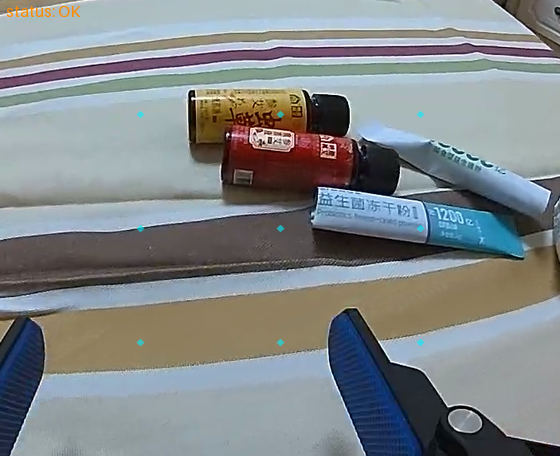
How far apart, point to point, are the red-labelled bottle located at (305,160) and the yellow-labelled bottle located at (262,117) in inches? 1.2
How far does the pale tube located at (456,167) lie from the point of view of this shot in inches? 8.1
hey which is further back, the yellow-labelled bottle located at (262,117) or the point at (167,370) yellow-labelled bottle located at (262,117)
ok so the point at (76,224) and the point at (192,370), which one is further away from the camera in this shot point at (76,224)
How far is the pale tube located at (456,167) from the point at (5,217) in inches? 7.6
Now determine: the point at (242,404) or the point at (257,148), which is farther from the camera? point at (257,148)
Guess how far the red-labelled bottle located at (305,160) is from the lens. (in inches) 7.3
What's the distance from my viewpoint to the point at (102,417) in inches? 5.2
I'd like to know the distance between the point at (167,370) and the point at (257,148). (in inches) 3.5
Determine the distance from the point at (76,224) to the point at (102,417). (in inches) 3.1
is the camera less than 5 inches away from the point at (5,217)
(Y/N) N
